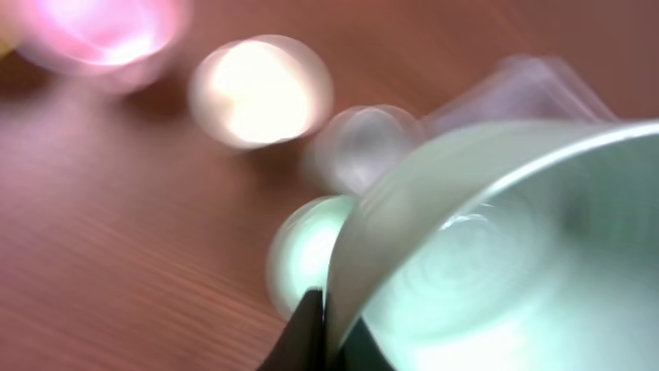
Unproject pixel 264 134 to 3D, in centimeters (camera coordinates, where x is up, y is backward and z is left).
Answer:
(3.7, -24.3, 4.8)

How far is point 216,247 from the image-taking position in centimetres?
29.7

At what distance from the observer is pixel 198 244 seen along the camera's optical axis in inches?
11.44

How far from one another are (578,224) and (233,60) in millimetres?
225

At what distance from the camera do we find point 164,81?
0.291 meters

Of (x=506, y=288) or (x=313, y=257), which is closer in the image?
(x=506, y=288)

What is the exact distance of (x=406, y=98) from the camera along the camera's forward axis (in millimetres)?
399

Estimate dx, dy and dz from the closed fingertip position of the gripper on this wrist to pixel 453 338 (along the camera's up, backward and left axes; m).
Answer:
(-0.024, -0.032, -0.048)

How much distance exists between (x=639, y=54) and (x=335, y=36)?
516mm

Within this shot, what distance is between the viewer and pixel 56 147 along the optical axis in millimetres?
255

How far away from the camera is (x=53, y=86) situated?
25.7cm

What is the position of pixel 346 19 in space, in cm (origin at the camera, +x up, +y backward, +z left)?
(18.8, -37.4, -1.8)

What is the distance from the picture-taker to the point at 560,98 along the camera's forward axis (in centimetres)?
32.5

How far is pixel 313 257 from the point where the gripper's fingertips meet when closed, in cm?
24.0

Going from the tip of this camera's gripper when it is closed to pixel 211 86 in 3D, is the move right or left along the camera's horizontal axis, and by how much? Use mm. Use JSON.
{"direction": "left", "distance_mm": 83}

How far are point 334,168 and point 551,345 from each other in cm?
26.0

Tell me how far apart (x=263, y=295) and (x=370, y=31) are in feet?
1.019

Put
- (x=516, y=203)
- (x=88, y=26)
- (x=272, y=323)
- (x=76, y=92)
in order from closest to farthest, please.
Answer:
(x=516, y=203) < (x=88, y=26) < (x=76, y=92) < (x=272, y=323)

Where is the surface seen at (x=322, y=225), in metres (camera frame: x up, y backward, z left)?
(-0.039, -0.336, 0.008)

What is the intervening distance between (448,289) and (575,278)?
42mm

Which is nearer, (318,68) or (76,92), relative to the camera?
(76,92)

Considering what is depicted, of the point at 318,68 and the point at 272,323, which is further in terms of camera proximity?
the point at 318,68

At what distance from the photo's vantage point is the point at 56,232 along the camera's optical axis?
25.0 cm

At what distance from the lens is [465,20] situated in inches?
17.88

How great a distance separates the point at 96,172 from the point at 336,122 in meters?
0.222

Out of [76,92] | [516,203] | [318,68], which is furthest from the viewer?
[318,68]

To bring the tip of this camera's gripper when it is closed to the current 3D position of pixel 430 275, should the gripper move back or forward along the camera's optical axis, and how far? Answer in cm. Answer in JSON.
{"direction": "forward", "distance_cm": 3.3}
